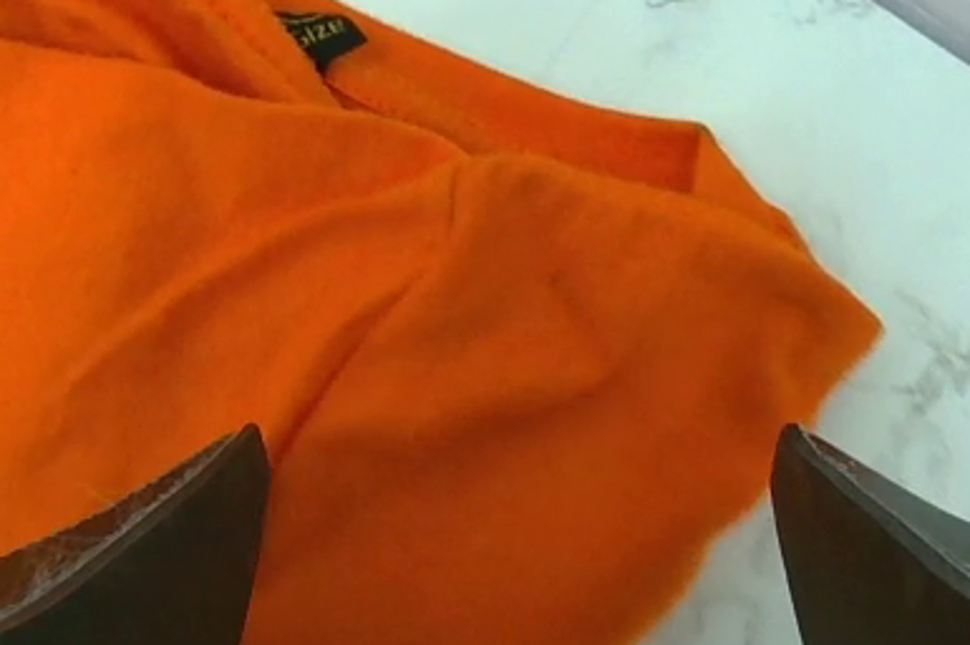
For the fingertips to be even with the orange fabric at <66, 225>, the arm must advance 31 mm.
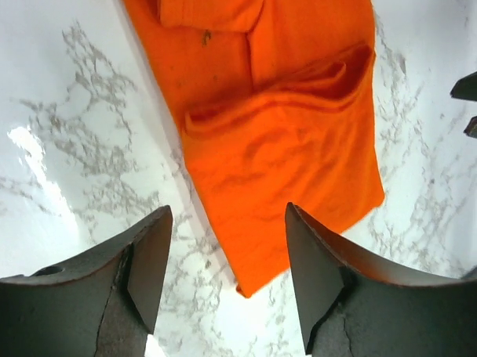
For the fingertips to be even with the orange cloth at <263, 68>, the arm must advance 114 mm.
